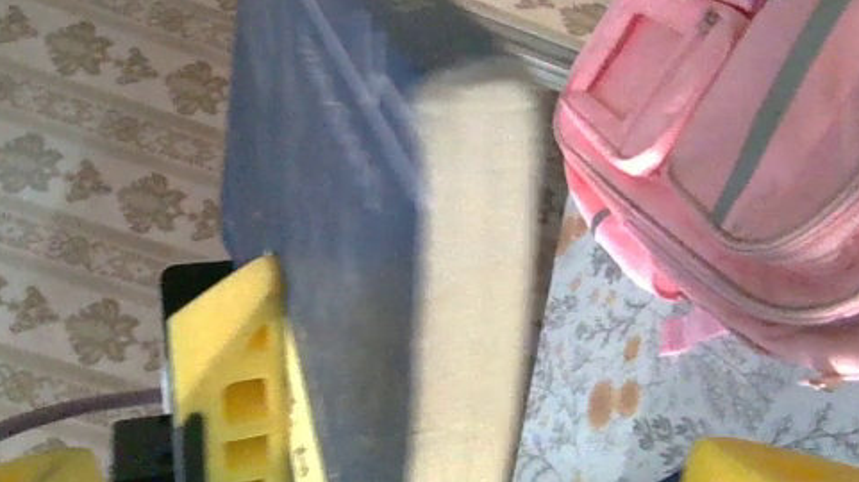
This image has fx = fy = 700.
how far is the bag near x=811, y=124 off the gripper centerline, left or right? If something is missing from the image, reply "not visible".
Seen from the wrist camera, the bag near x=811, y=124 is offset from the fingertips by 17.7 centimetres right.

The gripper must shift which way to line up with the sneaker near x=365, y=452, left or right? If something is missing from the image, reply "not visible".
not visible

